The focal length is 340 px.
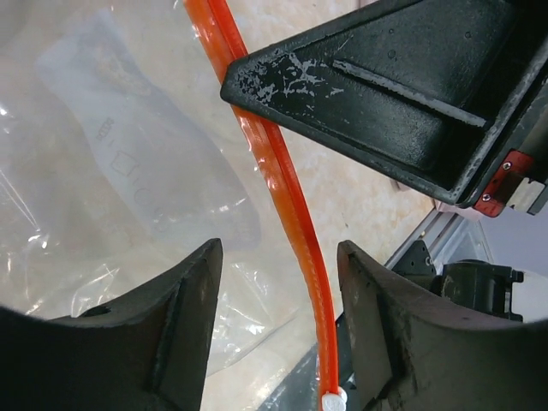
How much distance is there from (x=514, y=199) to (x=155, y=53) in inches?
11.98

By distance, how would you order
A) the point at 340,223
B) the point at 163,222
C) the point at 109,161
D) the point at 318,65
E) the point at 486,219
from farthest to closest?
the point at 486,219 → the point at 340,223 → the point at 163,222 → the point at 109,161 → the point at 318,65

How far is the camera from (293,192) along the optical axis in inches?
4.92

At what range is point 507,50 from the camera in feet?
0.309

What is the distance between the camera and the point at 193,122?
1.034 ft

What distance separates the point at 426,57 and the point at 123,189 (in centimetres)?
24.5

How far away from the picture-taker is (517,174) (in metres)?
0.093

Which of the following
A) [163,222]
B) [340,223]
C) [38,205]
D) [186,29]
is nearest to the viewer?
[38,205]

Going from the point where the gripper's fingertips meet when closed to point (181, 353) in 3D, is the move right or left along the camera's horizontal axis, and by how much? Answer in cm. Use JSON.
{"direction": "left", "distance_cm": 2.7}

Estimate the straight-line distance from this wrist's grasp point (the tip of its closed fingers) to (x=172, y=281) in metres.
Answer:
0.061

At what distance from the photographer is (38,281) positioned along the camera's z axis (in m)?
0.231

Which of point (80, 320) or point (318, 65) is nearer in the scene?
point (80, 320)

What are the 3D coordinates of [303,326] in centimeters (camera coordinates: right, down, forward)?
(2.8, 13.4, 37.0)

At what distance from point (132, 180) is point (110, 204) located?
0.086 feet

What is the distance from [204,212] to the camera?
31.3 cm

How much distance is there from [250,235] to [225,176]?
0.064 meters

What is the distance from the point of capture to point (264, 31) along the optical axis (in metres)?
0.380

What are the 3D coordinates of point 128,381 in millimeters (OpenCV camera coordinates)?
(-28, 33, 63)

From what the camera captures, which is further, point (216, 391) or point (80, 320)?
point (216, 391)

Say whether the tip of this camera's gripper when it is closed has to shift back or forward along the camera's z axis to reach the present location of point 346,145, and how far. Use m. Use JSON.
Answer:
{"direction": "back", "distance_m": 0.045}

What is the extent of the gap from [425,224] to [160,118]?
1.445 feet

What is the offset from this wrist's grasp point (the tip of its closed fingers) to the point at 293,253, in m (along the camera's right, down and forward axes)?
(0.016, 0.033, 0.222)

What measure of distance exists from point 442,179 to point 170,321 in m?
0.088

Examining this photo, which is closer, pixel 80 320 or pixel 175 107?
pixel 80 320

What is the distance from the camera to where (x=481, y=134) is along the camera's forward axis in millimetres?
94

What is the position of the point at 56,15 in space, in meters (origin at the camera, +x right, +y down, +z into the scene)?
(-0.170, -0.146, 0.255)

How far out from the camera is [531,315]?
323 millimetres
